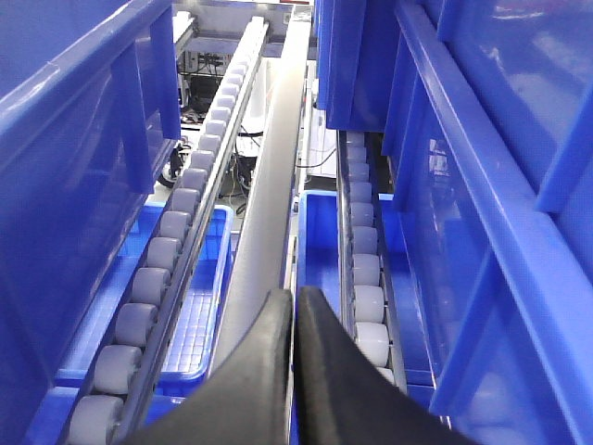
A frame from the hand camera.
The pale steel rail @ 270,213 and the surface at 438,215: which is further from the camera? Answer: pale steel rail @ 270,213
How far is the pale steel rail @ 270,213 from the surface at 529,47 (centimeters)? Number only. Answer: 23.6
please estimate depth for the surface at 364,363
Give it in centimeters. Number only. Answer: 8.0
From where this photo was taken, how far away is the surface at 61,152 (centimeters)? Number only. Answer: 26.0
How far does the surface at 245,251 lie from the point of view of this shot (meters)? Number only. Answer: 0.353
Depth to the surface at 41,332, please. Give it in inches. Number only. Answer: 10.4
